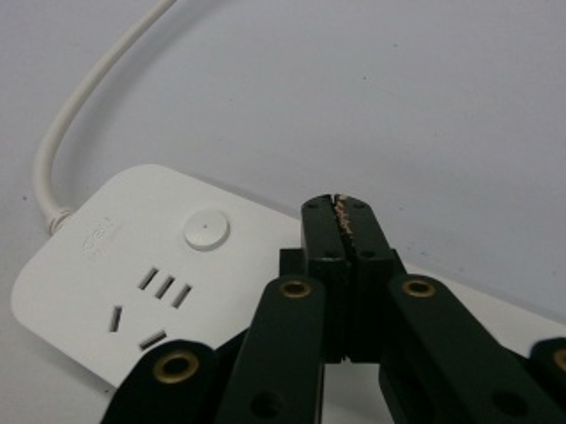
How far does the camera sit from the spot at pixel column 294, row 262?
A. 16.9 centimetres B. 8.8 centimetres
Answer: B. 8.8 centimetres
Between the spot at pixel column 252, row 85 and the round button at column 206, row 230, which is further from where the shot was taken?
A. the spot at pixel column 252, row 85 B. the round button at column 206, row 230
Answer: A. the spot at pixel column 252, row 85
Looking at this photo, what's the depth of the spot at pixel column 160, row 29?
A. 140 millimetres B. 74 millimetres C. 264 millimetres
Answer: C. 264 millimetres
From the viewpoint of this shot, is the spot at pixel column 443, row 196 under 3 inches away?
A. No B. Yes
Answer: A. No
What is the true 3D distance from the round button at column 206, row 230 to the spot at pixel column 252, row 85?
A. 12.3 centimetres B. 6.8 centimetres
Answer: A. 12.3 centimetres
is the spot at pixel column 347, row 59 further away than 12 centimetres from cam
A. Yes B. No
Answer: A. Yes
